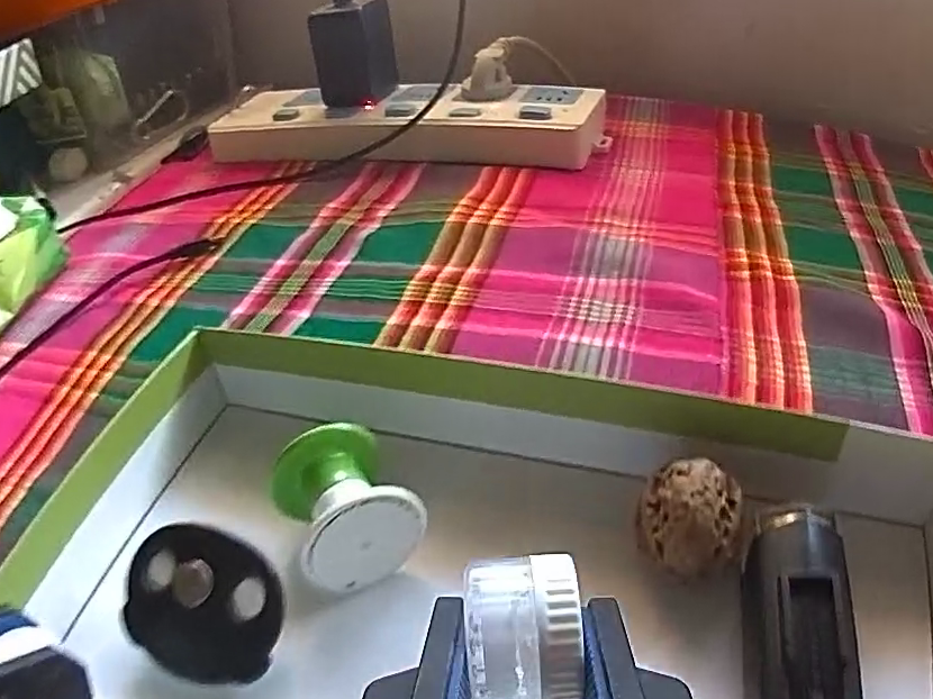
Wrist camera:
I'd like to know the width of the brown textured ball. 0.029 m
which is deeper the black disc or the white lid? the black disc
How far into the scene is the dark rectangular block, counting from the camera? 0.137 m
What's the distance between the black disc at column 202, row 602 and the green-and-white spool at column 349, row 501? 0.046 m
